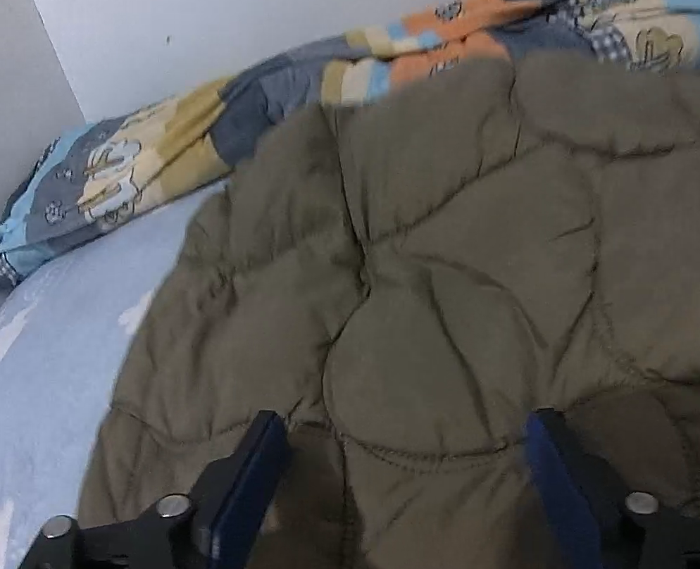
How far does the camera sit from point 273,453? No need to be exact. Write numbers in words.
One hundred two millimetres

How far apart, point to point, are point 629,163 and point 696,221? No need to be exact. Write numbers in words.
Thirty-six millimetres

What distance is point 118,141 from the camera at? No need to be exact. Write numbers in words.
Six hundred eighty-five millimetres

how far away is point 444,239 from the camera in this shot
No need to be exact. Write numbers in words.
One hundred fifty-one millimetres

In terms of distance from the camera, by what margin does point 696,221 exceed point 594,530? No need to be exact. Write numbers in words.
Fifty millimetres

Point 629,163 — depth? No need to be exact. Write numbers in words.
One hundred thirty-two millimetres

